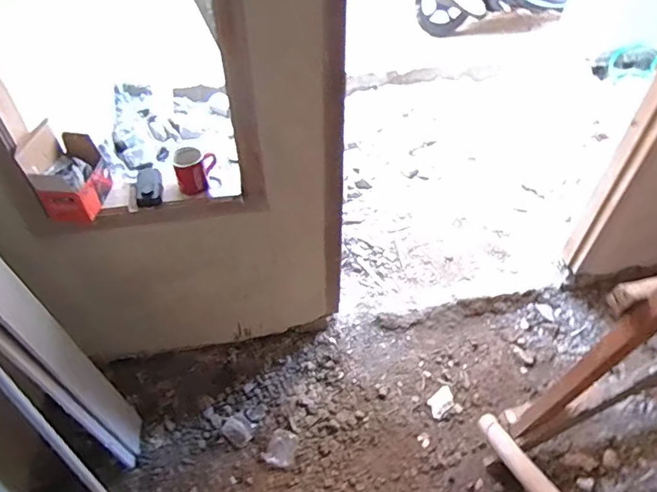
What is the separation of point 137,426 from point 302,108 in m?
0.967

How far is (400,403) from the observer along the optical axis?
145.2 centimetres

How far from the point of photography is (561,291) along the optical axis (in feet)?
5.420

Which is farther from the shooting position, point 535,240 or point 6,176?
point 535,240

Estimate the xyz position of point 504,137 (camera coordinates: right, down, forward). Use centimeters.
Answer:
(86.2, -52.9, 239.6)

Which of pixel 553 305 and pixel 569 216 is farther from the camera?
pixel 569 216

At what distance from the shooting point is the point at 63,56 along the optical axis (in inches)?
88.63

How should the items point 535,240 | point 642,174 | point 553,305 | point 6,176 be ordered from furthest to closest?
point 535,240
point 553,305
point 642,174
point 6,176

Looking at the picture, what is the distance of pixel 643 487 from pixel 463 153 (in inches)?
59.23

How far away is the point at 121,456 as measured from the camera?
1272mm

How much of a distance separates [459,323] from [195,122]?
1527 millimetres

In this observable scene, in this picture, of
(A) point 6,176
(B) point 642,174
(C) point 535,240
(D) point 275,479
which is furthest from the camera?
(C) point 535,240

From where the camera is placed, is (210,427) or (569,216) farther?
(569,216)

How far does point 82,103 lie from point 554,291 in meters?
2.076

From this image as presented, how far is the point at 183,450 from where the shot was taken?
1.359 meters

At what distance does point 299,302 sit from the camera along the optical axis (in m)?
1.469

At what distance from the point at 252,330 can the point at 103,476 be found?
50.1cm

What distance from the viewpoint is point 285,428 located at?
138.6cm

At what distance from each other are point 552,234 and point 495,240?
21.9cm

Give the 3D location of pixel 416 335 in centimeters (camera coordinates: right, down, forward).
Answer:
(28.4, 28.8, 158.9)

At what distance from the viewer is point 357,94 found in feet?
8.354

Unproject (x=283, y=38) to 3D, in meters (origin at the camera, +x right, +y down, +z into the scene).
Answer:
(-0.078, -0.366, 0.892)

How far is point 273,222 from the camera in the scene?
1.200 metres
